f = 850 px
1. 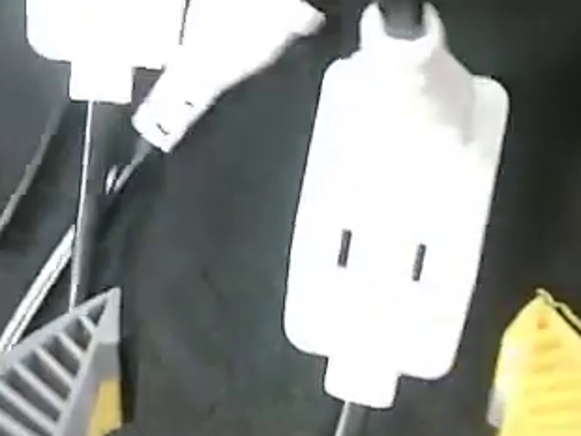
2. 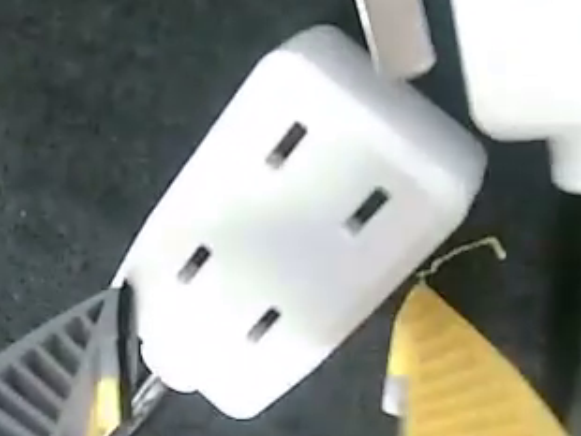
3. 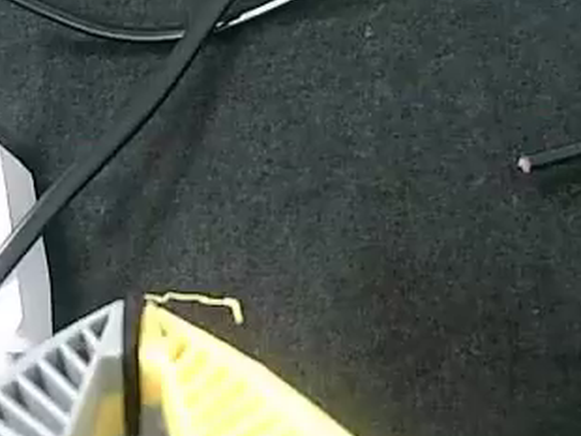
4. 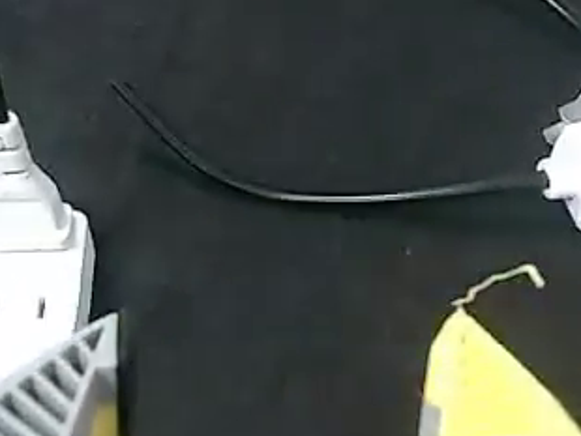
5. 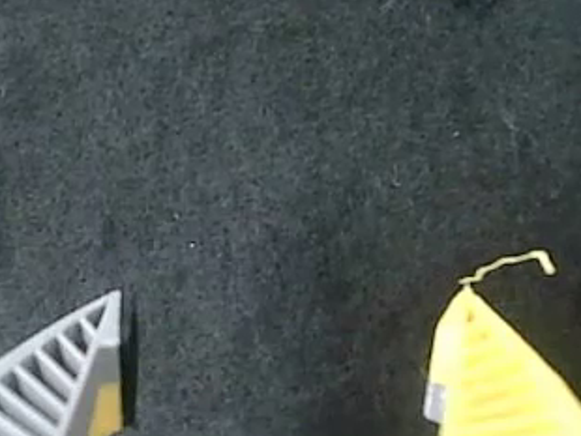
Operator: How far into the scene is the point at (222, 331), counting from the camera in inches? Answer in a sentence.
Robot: Measured from the camera, the point at (222, 331) is 6.1 inches away.
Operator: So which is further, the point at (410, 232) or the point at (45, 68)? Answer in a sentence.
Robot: Checking the point at (410, 232) against the point at (45, 68), the farther from the camera turns out to be the point at (45, 68).
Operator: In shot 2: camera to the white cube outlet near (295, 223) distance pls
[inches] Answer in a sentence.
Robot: The white cube outlet near (295, 223) has a depth from the camera of 4.4 inches.
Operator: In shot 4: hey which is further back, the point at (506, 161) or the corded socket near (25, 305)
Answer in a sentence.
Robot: Between the corded socket near (25, 305) and the point at (506, 161), the one that lies farther from the camera is the point at (506, 161).
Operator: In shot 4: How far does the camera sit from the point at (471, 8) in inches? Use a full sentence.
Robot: The camera's distance to the point at (471, 8) comes out to 11.5 inches.
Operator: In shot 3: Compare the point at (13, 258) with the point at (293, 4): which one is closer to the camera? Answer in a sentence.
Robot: Between the point at (293, 4) and the point at (13, 258), the nearer to the camera turns out to be the point at (13, 258).
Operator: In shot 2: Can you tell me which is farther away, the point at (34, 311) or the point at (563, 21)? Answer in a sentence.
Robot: Of the point at (34, 311) and the point at (563, 21), the more remote from the camera is the point at (34, 311).
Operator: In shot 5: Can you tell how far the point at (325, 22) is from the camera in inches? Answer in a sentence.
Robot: From where the picture was taken, the point at (325, 22) is about 6.4 inches away.
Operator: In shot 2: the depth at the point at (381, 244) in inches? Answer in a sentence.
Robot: The point at (381, 244) has a depth from the camera of 4.3 inches.
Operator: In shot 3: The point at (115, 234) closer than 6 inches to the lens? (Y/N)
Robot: N
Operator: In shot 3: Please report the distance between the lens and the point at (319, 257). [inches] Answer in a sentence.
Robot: From where the picture was taken, the point at (319, 257) is about 7.0 inches away.
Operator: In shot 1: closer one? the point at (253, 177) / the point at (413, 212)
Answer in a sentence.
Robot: Between the point at (253, 177) and the point at (413, 212), the one more in the foreground is the point at (413, 212).
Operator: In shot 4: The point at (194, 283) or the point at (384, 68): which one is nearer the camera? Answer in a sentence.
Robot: Between the point at (194, 283) and the point at (384, 68), the one that comes first in depth is the point at (194, 283).
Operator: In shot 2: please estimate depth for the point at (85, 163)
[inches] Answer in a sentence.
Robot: The range from the camera to the point at (85, 163) is 5.0 inches.
